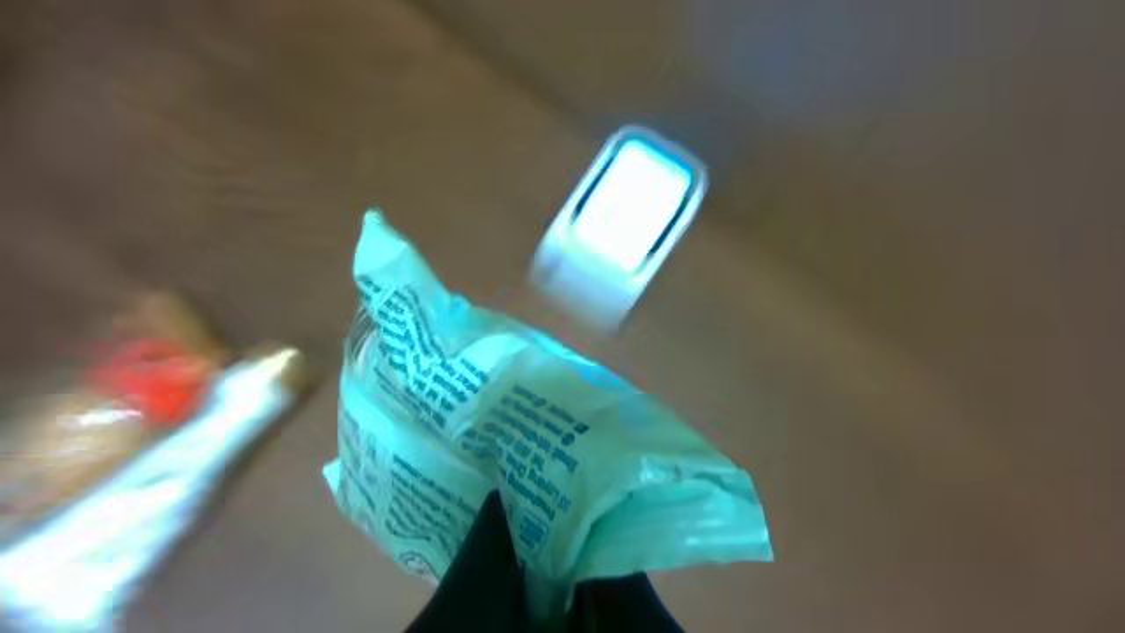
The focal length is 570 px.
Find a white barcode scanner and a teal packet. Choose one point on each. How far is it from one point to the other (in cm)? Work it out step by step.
White barcode scanner: pixel (630, 208), depth ≈ 44.5 cm
Teal packet: pixel (482, 412), depth ≈ 9.3 cm
Difference in the image plane ≈ 12.0 cm
Depth difference = 44.5 − 9.3 = 35.2 cm
Total distance = √(difference in the image plane² + depth difference²) = √(12.0² + 35.2²) = 37.2 cm
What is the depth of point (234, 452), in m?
0.390
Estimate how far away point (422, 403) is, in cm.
10.2
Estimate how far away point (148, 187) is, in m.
0.485
